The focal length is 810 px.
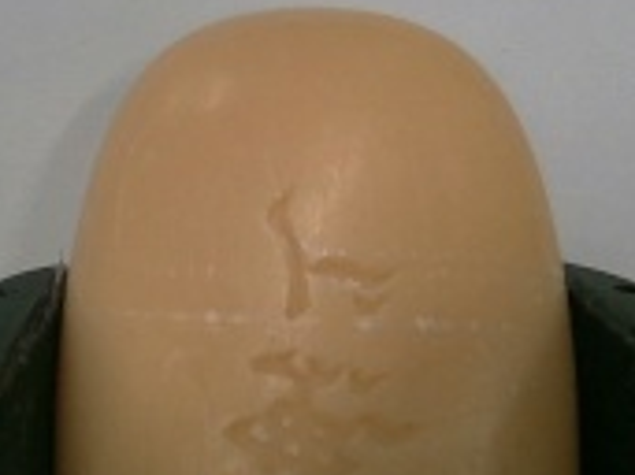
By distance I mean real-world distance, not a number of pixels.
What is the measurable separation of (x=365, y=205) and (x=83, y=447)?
1.45 inches

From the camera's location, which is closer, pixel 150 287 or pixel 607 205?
pixel 150 287

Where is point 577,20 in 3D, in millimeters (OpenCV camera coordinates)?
(38, -32, 128)

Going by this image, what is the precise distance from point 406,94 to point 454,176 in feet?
0.034

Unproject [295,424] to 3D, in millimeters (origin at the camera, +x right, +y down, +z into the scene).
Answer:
(-2, 17, 73)

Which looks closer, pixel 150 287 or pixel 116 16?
pixel 150 287

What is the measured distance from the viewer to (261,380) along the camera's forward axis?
7.4 cm

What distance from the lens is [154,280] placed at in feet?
0.258

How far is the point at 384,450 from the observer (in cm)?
7.3

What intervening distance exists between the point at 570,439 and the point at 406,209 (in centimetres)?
2.9

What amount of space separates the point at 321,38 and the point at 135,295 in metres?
0.035

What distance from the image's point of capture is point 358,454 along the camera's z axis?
73mm

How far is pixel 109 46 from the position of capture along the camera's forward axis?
0.120m

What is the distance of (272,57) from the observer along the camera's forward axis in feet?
0.290

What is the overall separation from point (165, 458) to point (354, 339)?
0.021m

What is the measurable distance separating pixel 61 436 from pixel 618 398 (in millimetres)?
56

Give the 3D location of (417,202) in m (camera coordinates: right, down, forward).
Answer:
(0.010, -0.003, 0.081)

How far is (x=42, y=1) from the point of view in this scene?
4.80 inches

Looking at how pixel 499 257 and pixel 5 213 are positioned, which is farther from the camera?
pixel 5 213

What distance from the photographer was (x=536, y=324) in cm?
8.3

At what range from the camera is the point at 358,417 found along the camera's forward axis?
74 mm
